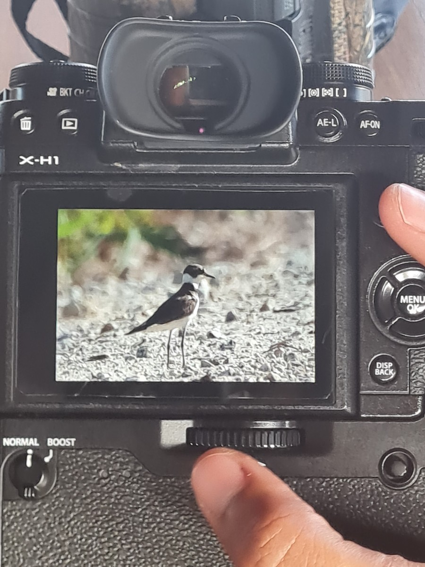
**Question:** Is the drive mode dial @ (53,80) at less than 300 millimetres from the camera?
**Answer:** Yes.

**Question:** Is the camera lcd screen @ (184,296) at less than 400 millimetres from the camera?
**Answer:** Yes.

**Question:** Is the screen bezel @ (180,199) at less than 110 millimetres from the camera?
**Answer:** No.

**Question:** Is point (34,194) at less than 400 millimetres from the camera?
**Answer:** Yes.

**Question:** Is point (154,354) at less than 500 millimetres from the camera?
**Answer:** Yes.

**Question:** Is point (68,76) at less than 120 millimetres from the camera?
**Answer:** No.

